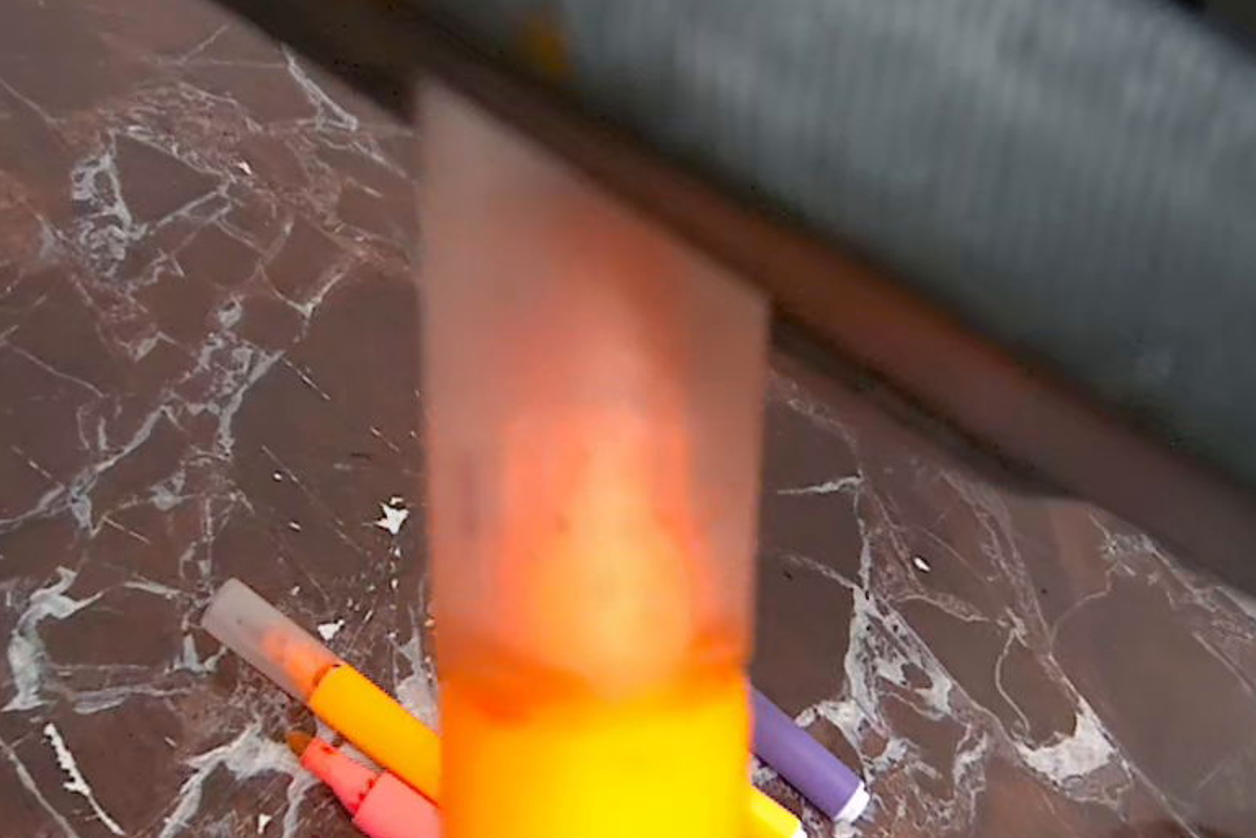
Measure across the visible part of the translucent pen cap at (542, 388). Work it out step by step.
Physical size ≈ 1.5 cm
Endpoints: (422, 391), (766, 384)
Apparent size = √((766 − 422)² + (391 − 384)²) = 344 px
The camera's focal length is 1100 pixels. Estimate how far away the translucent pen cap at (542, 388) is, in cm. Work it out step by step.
Distance = focal length × physical size / apparent size = 1100 × 1.5 / 344 = 4.8 cm
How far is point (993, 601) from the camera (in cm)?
49.0
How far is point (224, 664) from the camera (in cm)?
29.7
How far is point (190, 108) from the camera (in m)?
0.438
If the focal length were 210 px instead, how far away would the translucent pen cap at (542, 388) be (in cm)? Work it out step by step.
Distance = focal length × physical size / apparent size = 210 × 1.5 / 344 = 0.9 cm
